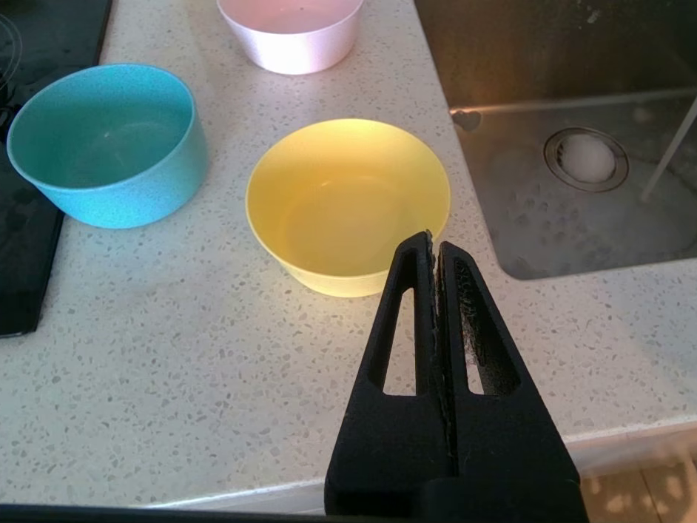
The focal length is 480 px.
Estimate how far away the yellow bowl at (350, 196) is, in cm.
31.0
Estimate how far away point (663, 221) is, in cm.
58.1
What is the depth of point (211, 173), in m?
0.35
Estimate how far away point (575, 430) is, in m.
0.26
